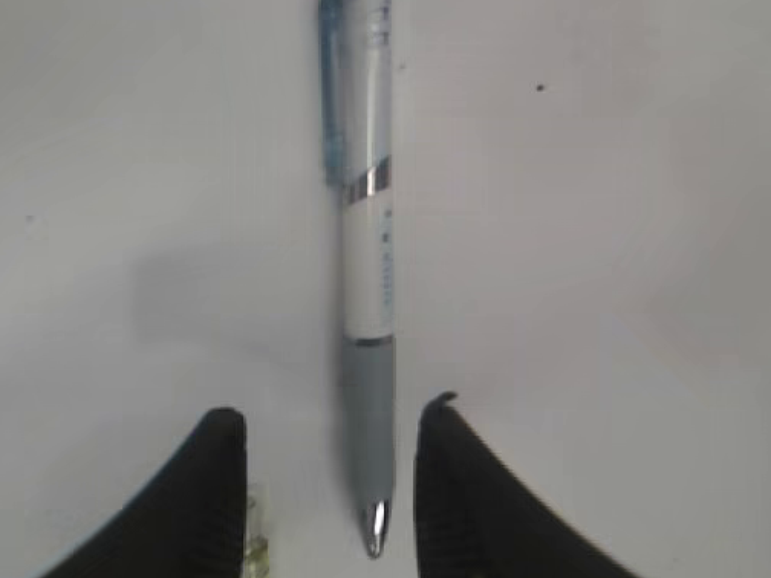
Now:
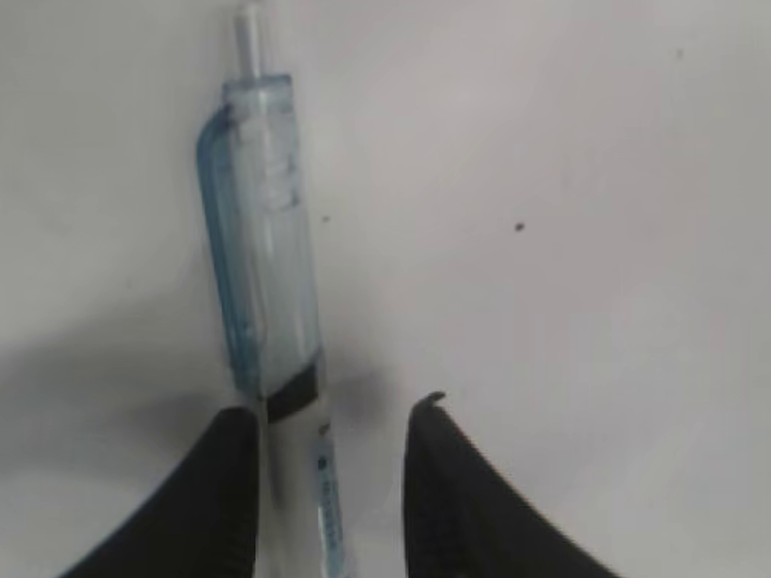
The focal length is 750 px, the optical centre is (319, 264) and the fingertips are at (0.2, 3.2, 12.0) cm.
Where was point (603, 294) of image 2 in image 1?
[600, 144]
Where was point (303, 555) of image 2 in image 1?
[363, 304]
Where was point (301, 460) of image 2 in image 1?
[369, 233]
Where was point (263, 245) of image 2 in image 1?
[360, 71]
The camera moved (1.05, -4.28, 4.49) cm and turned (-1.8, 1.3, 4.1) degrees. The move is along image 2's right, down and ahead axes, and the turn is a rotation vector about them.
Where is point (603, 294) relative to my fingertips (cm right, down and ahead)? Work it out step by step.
In image 1: (600, 144)
Lens distortion: small
With the camera's turn undone = (600, 144) rotated by (1.8, -1.3, -4.1) degrees = (572, 102)
Disparity in y = 102 − 294 = -192 px
Pixels from centre = 102 − 264 = -162 px
Depth = (focal length × move down − pixels from centre × move ahead) ÷ disparity = (750 × (-4.28) − (-162) × 4.49) ÷ (-192) = (-3210 − (-727.38)) ÷ (-192) = -2482.62 ÷ (-192) = 12.9 cm
Right of the camera = (x − centre x) × depth ÷ focal length = (603 − 319) × 12.9 ÷ 750 = 4.9 cm
Down from the camera = (y − centre y) × depth ÷ focal length = (294 − 264) × 12.9 ÷ 750 = 0.5 cm
Offset = (right, down, depth) − fingertips = (4.9, 0.5, 12.9) − (0.2, 3.2, 12.0) = (4.7, -2.7, 0.9) cm
If I closed now, would that point be between the fingertips? no
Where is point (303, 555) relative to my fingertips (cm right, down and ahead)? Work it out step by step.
In image 1: (363, 304)
Lens distortion: small
With the camera's turn undone = (363, 304) rotated by (1.8, -1.3, -4.1) degrees = (348, 278)
Disparity in y = 278 − 555 = -277 px
Pixels from centre = 278 − 264 = 14 px
Depth = (focal length × move down − pixels from centre × move ahead) ÷ disparity = (750 × (-4.28) − 14 × 4.49) ÷ (-277) = (-3210 − 62.86) ÷ (-277) = -3272.86 ÷ (-277) = 11.8 cm
Right of the camera = (x − centre x) × depth ÷ focal length = (303 − 319) × 11.8 ÷ 750 = -0.3 cm
Down from the camera = (y − centre y) × depth ÷ focal length = (555 − 264) × 11.8 ÷ 750 = 4.6 cm
Offset = (right, down, depth) − fingertips = (-0.3, 4.6, 11.8) − (0.2, 3.2, 12.0) = (-0.5, 1.4, -0.2) cm
If I closed now, would that point be between the fingertips? maybe
